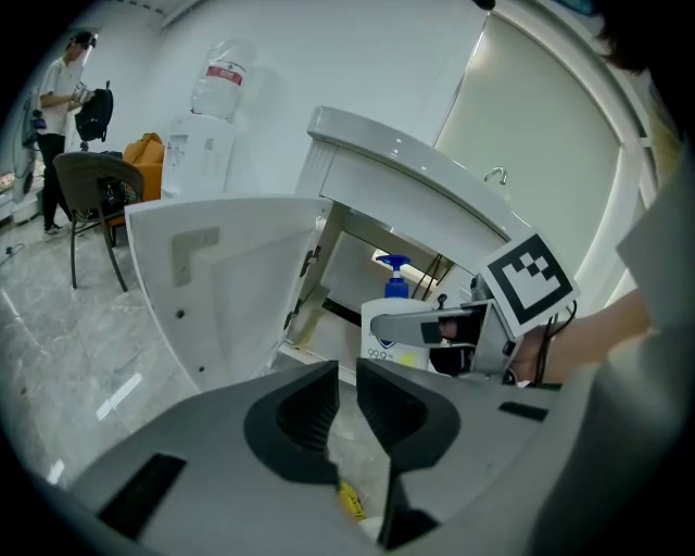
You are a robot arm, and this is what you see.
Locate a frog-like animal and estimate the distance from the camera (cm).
Not in view.
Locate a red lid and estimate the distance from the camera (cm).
No red lid in this image.
At which pixel can you see a bottle, and how far away, in cm?
[396, 291], 20 centimetres
